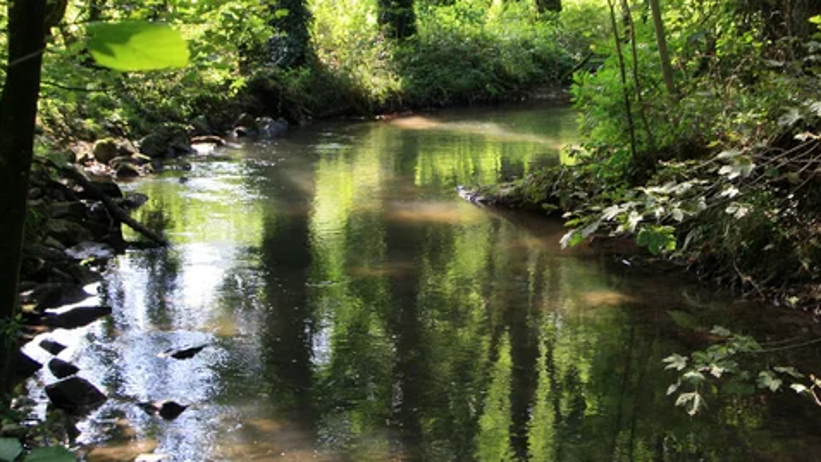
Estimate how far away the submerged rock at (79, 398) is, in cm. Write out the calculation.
Opposite edges: (46, 395), (106, 396)
True span ~ 31.7 cm
Span in pixels = sqrt((106 - 46)**2 + (396 - 395)**2) = 60 px
Focal length ~ 920 px
Distance = focal length * true span / span in pixels = 920 * 31.7 / 60 = 486.1 cm
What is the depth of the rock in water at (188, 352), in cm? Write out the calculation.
Opposite edges: (162, 355), (208, 345)
True span ~ 28.9 cm
Span in pixels = sqrt((208 - 162)**2 + (355 - 345)**2) = 47 px
Distance = focal length * true span / span in pixels = 920 * 28.9 / 47 = 565.7 cm
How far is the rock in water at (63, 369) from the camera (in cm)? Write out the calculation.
Opposite edges: (47, 363), (77, 373)
True span ~ 18.1 cm
Span in pixels = sqrt((77 - 47)**2 + (373 - 363)**2) = 32 px
Distance = focal length * true span / span in pixels = 920 * 18.1 / 32 = 520.4 cm
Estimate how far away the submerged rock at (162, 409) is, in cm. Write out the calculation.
Opposite edges: (137, 406), (187, 406)
True span ~ 26.4 cm
Span in pixels = 187 - 137 = 50 px
Distance = focal length * true span / span in pixels = 920 * 26.4 / 50 = 485.8 cm
